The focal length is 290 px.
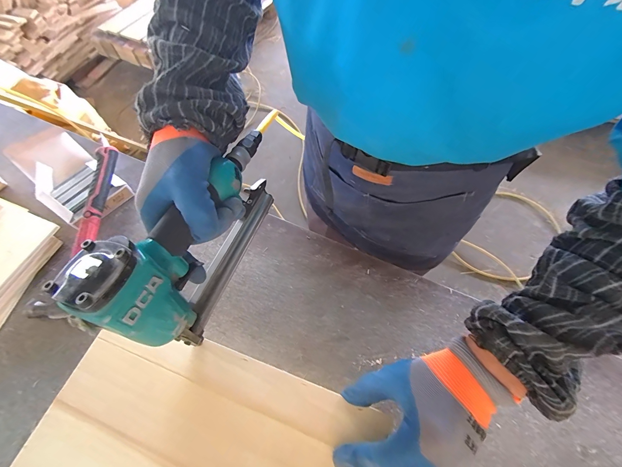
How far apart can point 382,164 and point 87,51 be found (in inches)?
104.14

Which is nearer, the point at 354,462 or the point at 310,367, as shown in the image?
the point at 354,462

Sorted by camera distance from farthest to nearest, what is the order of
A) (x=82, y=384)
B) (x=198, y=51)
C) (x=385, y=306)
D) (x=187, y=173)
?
(x=385, y=306), (x=82, y=384), (x=198, y=51), (x=187, y=173)

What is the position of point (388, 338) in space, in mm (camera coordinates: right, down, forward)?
(122, 165, 449)

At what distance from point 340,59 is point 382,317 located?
37.0 cm

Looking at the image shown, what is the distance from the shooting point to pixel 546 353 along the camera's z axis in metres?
0.247

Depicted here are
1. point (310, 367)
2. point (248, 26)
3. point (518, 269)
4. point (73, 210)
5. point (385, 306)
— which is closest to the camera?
point (248, 26)

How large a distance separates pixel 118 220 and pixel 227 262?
1.209 feet

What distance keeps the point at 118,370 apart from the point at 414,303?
1.389 feet

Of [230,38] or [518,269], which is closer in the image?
[230,38]

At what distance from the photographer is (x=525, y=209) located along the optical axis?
1432mm

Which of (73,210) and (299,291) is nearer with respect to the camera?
(299,291)

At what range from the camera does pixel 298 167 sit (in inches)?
66.29

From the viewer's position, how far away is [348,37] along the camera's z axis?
0.788 ft

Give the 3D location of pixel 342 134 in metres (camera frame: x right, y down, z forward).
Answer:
(0.038, -0.117, 0.338)

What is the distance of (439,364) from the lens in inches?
11.21

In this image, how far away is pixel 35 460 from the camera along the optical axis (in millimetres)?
291

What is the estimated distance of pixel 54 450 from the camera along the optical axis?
0.964 ft

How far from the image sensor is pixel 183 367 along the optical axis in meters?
0.325

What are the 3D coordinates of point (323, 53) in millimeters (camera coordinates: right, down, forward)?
(12, -169, 269)

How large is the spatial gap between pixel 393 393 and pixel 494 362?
9.8 cm

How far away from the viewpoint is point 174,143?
0.870 feet

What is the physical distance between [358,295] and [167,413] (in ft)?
1.013
